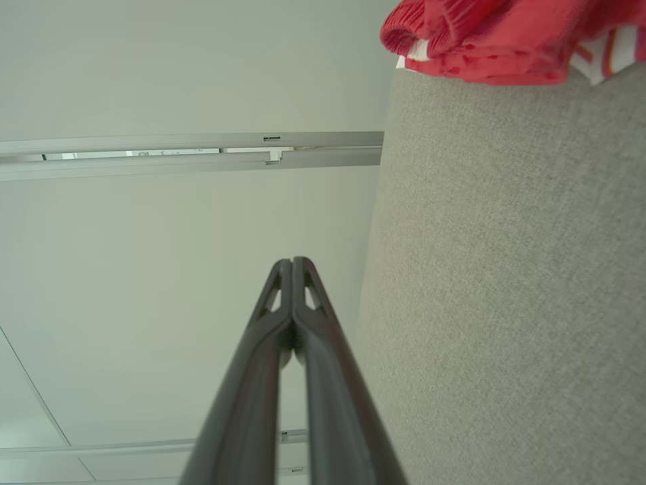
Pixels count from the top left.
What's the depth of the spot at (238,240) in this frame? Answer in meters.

It's about 0.73 meters away.

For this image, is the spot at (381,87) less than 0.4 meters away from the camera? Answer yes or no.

No

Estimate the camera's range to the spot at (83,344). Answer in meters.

That's 0.80 meters.

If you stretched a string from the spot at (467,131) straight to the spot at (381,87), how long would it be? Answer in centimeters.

Best guess: 47 centimeters.

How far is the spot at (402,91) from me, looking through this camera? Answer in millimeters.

That's 318 millimeters.

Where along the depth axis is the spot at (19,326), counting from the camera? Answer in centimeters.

Around 75 centimeters.

